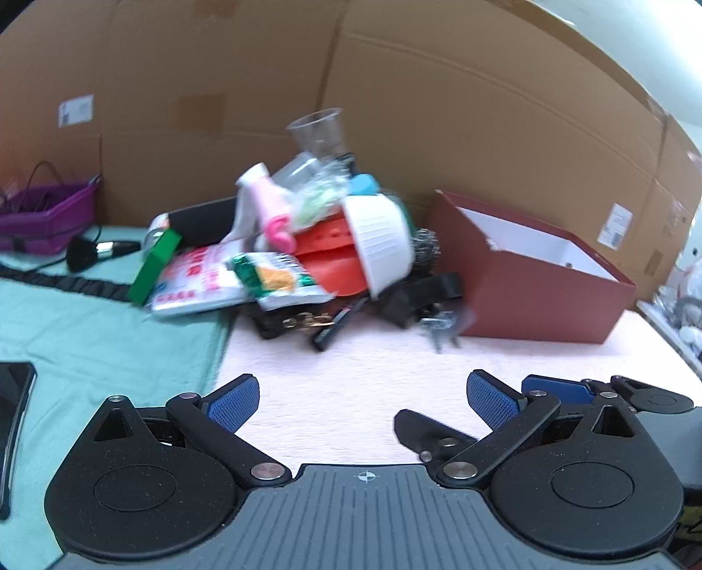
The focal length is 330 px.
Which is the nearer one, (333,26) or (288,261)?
(288,261)

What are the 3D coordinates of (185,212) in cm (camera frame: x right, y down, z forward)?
(-19.9, -9.4, 32.0)

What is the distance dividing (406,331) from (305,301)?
4.87 inches

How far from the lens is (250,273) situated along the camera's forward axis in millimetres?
257

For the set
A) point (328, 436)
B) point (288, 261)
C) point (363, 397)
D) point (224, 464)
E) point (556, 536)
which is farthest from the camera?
point (288, 261)

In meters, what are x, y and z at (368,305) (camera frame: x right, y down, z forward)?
(0.005, 0.009, 0.366)

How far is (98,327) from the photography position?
0.240 meters

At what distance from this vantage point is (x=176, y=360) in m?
0.239

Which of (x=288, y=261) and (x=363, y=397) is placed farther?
(x=288, y=261)

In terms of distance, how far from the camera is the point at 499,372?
315 mm

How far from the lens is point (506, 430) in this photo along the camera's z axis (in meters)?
0.073

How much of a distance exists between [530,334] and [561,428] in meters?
0.329

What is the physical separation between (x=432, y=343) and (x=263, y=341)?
171 mm

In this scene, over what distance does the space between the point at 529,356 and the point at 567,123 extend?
39.0 centimetres

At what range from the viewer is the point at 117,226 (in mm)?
416

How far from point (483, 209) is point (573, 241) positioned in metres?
0.204

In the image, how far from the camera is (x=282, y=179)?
1.194 feet

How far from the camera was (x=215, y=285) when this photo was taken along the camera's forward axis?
283 mm

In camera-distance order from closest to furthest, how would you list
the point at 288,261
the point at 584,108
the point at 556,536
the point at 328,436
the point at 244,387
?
the point at 556,536, the point at 244,387, the point at 328,436, the point at 288,261, the point at 584,108

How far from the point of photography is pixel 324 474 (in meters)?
0.060

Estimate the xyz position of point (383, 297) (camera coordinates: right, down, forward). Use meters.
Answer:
(0.019, 0.000, 0.329)

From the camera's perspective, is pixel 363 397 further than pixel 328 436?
Yes

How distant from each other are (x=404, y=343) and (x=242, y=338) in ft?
0.516
